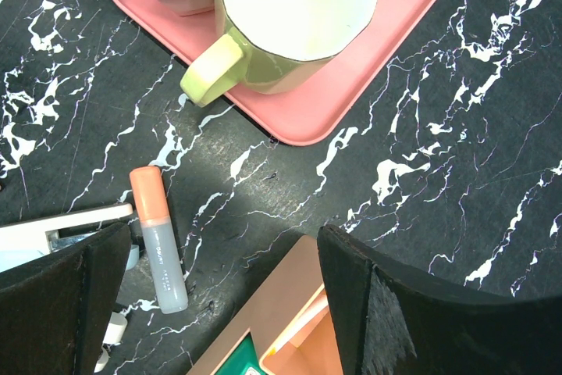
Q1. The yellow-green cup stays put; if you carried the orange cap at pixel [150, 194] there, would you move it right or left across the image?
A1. Right

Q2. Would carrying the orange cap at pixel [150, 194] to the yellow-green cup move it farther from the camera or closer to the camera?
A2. Closer

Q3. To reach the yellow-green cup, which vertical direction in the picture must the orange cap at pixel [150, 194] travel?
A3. Up

